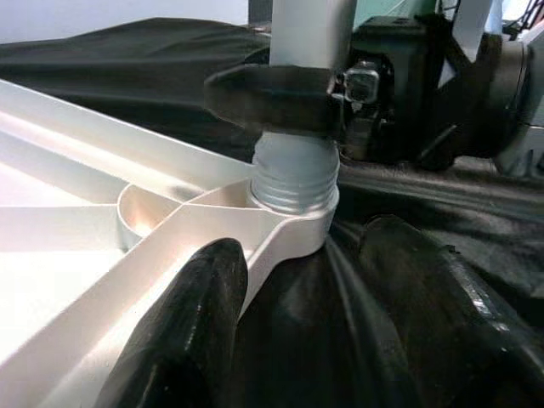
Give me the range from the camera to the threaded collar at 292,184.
174 mm

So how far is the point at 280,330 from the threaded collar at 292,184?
72 mm

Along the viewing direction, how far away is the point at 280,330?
168 mm

